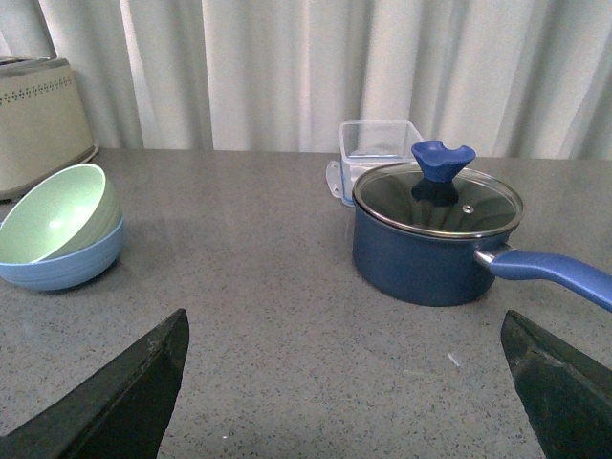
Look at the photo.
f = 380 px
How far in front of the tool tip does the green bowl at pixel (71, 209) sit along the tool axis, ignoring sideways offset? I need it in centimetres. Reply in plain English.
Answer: Measured along the approach axis, the fingertips are short of the green bowl at pixel (71, 209) by 31.9 centimetres.
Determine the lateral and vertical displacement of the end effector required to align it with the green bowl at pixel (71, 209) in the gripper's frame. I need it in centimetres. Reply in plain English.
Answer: The sideways and vertical offset from the gripper's axis to the green bowl at pixel (71, 209) is 28.3 centimetres left and 12.6 centimetres down.
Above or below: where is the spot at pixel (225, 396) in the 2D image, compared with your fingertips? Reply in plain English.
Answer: In the 2D image, the spot at pixel (225, 396) is below the fingertips.
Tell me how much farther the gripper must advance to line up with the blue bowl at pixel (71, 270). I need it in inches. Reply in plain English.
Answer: The fingertips would draw even with the blue bowl at pixel (71, 270) after a forward move of 8.9 inches.
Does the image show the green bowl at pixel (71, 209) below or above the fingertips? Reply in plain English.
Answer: In the image, the green bowl at pixel (71, 209) is above the fingertips.
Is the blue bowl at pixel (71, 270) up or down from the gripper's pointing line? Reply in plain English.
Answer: To aim directly at the blue bowl at pixel (71, 270), the end effector must shift, in its own frame, down.
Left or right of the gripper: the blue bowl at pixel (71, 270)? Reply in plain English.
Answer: From the hand's current position, the blue bowl at pixel (71, 270) is to the left.
